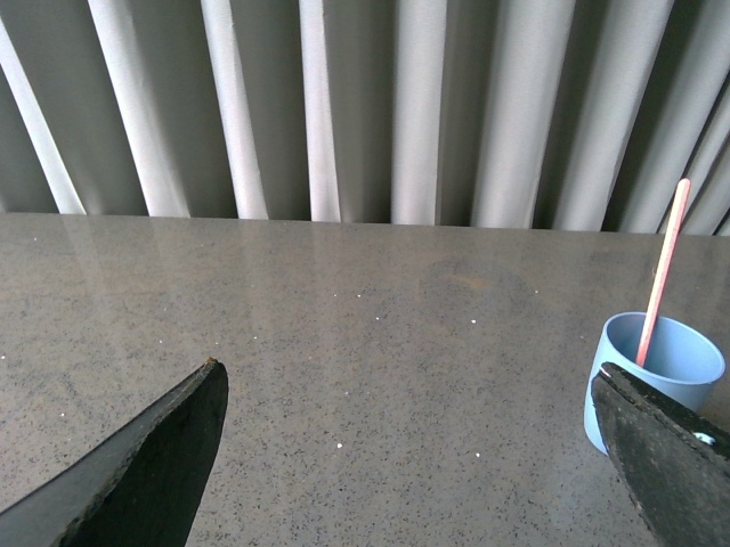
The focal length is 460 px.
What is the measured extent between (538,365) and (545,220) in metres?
0.375

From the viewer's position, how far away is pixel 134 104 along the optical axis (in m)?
0.632

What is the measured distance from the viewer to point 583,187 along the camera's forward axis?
690mm

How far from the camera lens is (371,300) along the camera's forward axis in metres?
0.556

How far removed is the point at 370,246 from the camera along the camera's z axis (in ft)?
2.244

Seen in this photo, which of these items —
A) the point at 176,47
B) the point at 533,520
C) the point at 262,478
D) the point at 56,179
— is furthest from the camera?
the point at 56,179

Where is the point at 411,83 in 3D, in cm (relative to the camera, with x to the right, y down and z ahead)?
(6.4, -26.8, 62.0)

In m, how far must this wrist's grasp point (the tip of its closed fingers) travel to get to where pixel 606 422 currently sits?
0.044

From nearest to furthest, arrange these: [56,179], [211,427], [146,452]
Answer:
[146,452] < [211,427] < [56,179]

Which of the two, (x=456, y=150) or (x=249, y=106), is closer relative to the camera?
(x=249, y=106)

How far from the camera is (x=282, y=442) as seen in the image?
375 millimetres

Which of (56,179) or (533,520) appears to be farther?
(56,179)

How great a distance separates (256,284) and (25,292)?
0.290 meters

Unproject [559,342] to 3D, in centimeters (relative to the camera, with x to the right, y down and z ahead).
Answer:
(21.1, 6.8, 49.0)

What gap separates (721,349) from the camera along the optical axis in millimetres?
481

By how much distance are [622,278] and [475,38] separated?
14.77 inches

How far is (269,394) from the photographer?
16.57 inches

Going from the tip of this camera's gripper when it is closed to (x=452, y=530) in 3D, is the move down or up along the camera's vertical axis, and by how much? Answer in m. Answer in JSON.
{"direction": "down", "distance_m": 0.153}

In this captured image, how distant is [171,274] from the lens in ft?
2.004

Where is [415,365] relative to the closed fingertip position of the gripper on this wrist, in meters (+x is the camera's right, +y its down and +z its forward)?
(0.043, 0.064, 0.356)

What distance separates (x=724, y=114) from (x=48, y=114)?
946 millimetres

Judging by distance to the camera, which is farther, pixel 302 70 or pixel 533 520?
pixel 302 70

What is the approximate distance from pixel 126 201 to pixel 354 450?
24.83 inches

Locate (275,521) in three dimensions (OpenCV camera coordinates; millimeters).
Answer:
(-63, 171, 319)

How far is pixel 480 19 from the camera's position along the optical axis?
0.587 meters

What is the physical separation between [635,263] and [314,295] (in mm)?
456

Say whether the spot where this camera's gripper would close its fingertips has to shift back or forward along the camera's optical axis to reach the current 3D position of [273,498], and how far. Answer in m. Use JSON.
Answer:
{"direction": "forward", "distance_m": 0.231}
